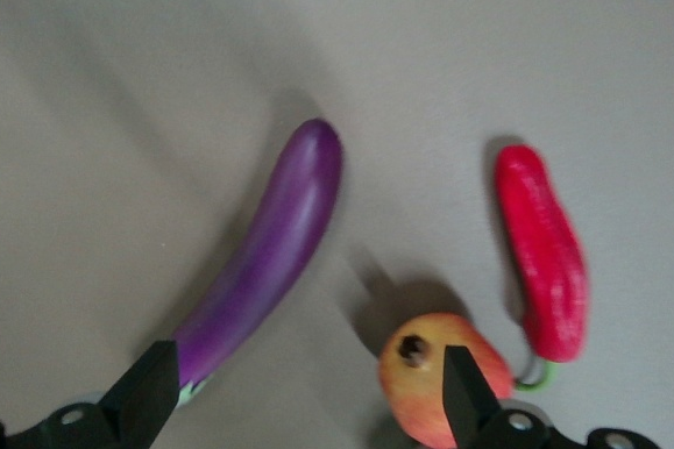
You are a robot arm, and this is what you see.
Q: Which direction word would mislead someone about where the bumpy fruit at (412, 357) is relative to the eggplant, left or right?
A: left
Q: If this photo were flipped top-to-bottom, would the chili pepper at (547, 250) be to the right or left of the bumpy fruit at (412, 357)?
A: right
Q: From the camera's view, is it false that the chili pepper at (547, 250) is to the right of the gripper?
A: no
Q: In a top-to-bottom list of what's in the photo, would the eggplant be placed ahead of the bumpy fruit at (412, 357)?
A: yes
